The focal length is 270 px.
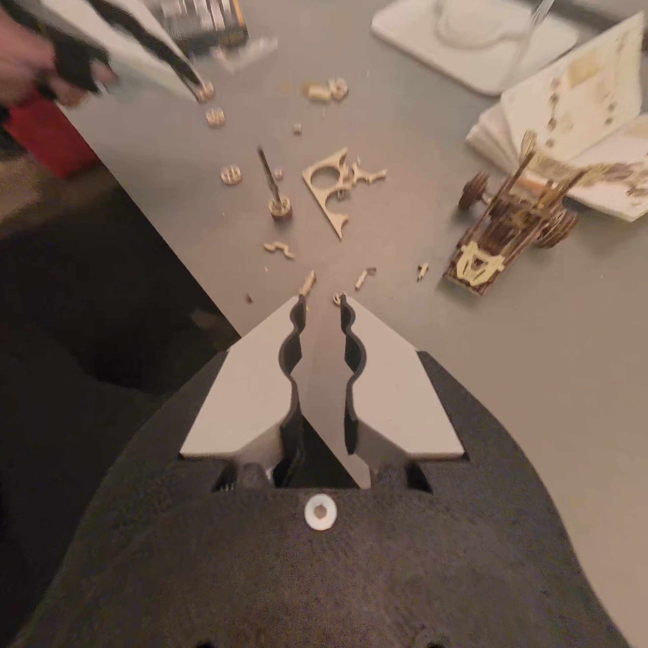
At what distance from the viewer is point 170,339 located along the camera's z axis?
0.24 m

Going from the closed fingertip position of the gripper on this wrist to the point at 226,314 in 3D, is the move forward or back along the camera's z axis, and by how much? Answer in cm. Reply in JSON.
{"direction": "forward", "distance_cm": 9.3}

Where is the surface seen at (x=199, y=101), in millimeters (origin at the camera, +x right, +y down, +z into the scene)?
(-158, -283, 345)

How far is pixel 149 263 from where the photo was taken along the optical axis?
27.2 cm

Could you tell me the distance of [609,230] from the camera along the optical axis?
0.25 metres

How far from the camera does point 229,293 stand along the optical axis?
0.828 feet

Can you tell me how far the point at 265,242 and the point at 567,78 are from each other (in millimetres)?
322

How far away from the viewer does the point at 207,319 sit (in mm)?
247

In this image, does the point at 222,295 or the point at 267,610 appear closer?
the point at 267,610

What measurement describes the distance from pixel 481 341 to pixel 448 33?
0.41 meters

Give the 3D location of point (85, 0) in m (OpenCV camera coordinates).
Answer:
(-0.176, -0.238, 0.200)

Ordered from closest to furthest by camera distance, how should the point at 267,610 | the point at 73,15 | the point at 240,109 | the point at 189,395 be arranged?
the point at 267,610 → the point at 189,395 → the point at 73,15 → the point at 240,109

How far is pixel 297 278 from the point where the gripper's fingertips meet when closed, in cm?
10.8

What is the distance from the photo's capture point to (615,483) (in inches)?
7.33

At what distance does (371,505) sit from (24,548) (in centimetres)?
28.1

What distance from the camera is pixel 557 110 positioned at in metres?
0.26

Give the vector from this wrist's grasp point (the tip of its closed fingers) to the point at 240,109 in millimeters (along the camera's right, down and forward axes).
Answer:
(-104, -251, 185)

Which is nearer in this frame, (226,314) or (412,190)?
(226,314)

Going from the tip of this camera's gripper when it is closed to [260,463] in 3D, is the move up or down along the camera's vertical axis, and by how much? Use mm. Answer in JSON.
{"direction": "down", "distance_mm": 50}

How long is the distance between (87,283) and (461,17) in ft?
1.82

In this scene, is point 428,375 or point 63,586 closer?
point 63,586

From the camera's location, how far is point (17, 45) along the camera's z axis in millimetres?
204

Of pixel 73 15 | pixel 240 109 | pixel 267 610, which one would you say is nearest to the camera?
pixel 267 610

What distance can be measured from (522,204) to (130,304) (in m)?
0.34

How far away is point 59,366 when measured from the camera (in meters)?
0.24

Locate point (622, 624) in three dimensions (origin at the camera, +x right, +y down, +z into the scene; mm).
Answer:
(179, 180, 163)

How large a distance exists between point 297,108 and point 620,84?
337 mm
